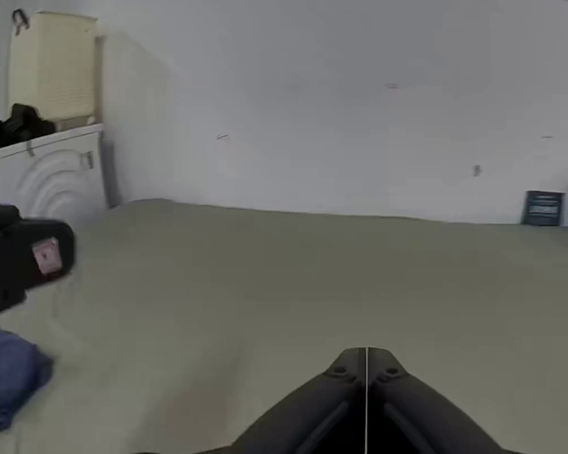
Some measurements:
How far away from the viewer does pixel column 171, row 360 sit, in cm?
about 49.6 cm

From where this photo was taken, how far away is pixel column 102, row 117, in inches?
about 56.1 in

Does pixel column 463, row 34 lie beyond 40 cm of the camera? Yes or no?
yes

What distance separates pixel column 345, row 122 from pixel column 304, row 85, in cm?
about 20.6 cm

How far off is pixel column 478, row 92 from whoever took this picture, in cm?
about 89.0 cm

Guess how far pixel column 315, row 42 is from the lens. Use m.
about 1.015 m

